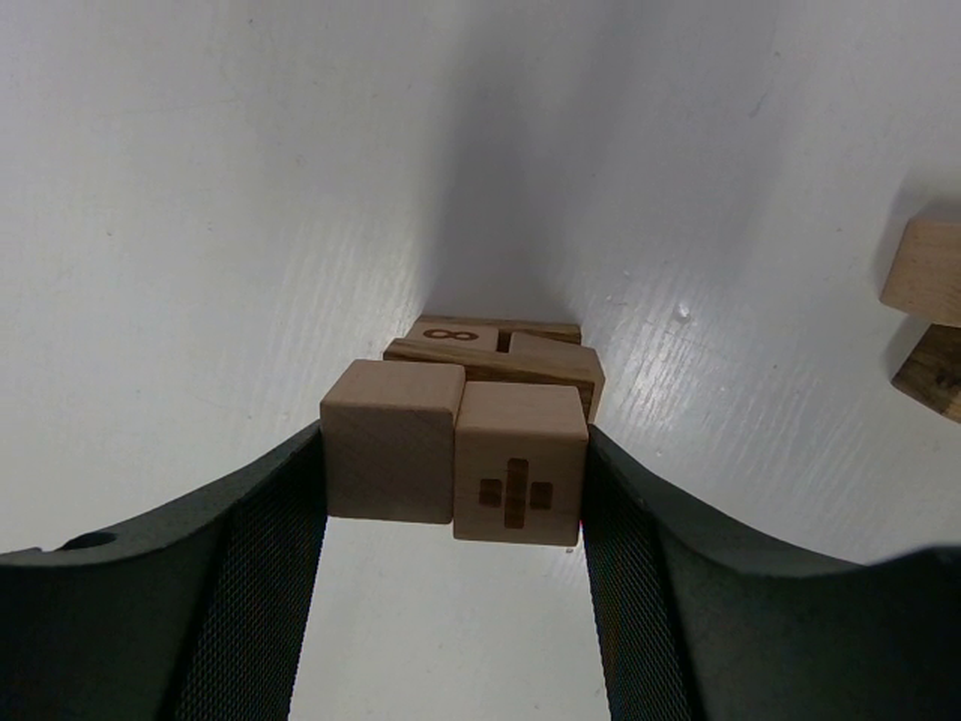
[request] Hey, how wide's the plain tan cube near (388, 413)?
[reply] 3.0cm
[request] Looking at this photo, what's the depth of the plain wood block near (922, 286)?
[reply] 18.6cm
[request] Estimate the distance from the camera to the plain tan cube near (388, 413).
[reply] 13.1cm
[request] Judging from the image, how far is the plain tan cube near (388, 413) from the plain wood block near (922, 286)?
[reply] 17.5cm
